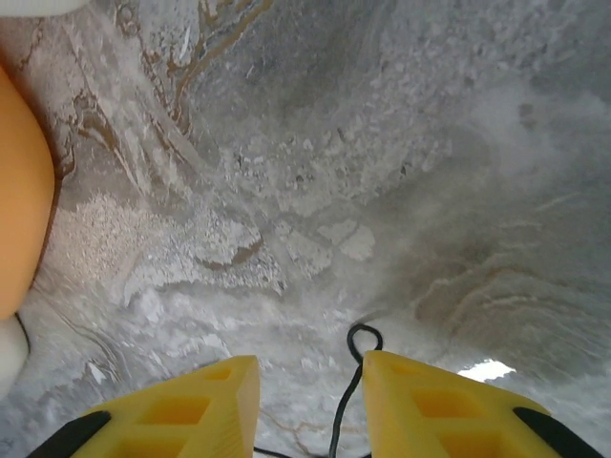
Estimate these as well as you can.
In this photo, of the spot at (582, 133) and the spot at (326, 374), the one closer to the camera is the spot at (582, 133).
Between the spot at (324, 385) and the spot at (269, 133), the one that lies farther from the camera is the spot at (324, 385).
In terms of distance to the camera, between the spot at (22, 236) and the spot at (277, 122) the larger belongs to the spot at (22, 236).
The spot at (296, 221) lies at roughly 111mm from the camera.
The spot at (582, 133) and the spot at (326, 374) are 101mm apart.
